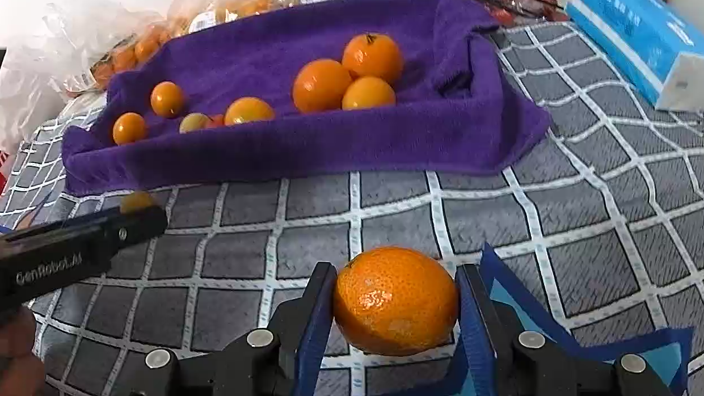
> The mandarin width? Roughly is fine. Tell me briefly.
About 4 centimetres.
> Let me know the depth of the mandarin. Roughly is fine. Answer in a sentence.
It's 10 centimetres away.
